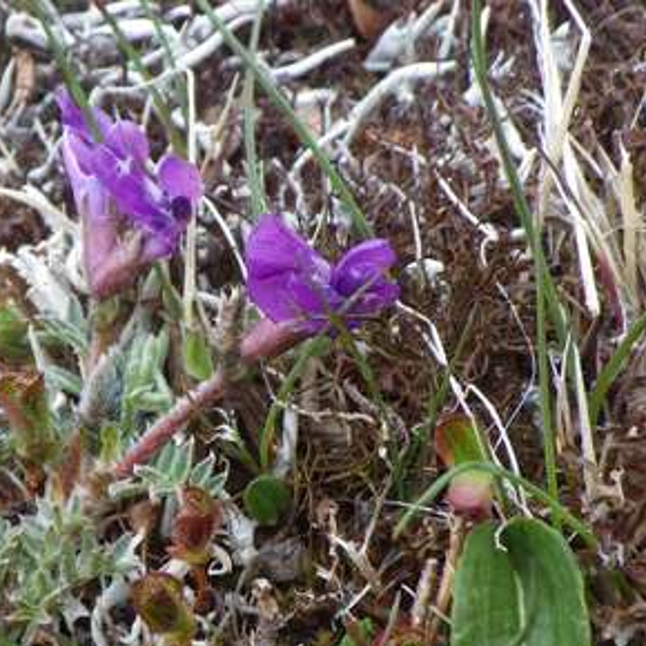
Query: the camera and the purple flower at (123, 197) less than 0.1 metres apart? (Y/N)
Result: N
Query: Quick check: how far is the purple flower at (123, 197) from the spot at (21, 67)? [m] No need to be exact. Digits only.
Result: 0.06
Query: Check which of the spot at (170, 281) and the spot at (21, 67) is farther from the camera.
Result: spot at (21, 67)
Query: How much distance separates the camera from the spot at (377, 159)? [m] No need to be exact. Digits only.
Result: 0.22
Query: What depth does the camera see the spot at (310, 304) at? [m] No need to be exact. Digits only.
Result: 0.18
